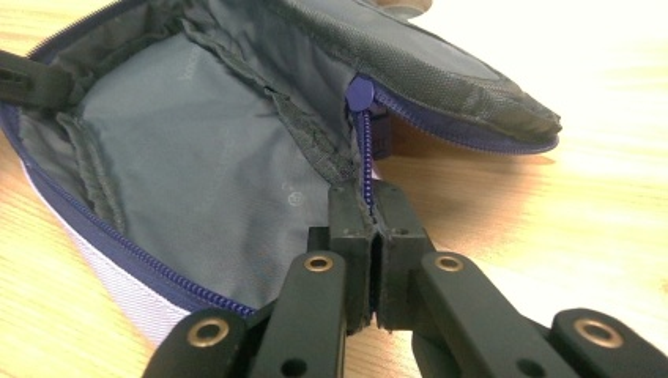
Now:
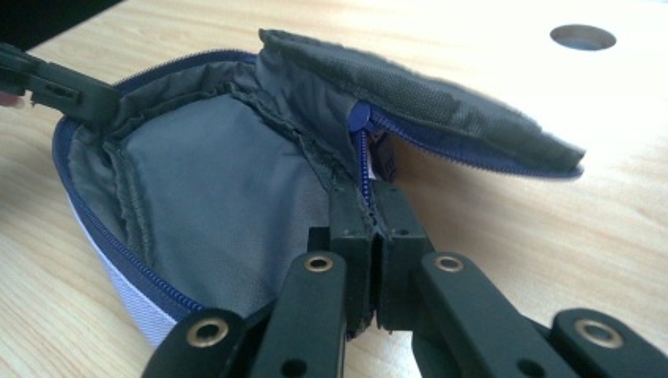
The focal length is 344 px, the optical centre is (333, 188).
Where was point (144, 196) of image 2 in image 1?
moved
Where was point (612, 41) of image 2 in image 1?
[426, 4]
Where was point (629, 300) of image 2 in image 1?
[386, 363]
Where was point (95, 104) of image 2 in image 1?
moved
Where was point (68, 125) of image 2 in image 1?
moved
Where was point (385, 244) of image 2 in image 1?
on the gripper
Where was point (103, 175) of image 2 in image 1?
moved
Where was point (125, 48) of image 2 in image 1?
out of view
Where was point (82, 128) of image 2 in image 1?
moved
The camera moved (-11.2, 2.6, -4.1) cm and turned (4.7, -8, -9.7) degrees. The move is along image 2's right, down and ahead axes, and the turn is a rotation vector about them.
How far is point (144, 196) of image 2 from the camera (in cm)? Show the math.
Same point in image 1: it moved, so can't triangulate
Depth ≈ 20.7 cm
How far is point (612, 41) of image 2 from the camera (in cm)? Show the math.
Same point in image 1: (426, 4)
Lens distortion: small
Corrected for the turn = (426, 4) rotated by (-4.7, 8, 9.7) degrees = (503, 52)
Parallax in x = 503 - 612 = -109 px
Pixels from centre = 503 - 333 = 170 px
Depth = (focal length · move right - pixels from centre · move ahead) / parallax = (344 · (-11.2) - 170 · (-4.1)) / (-109) = (-3852.8 - (-697)) / (-109) = -3155.8 / (-109) = 29.0 cm
